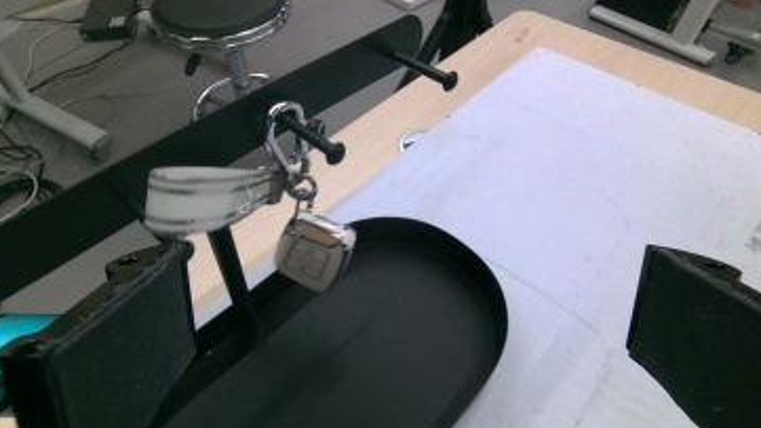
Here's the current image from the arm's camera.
Estimate the key fob at pixel (317,241)'s real width, not how big it looks in the image.
[A] 3.8 centimetres
[B] 1.8 centimetres
[A] 3.8 centimetres
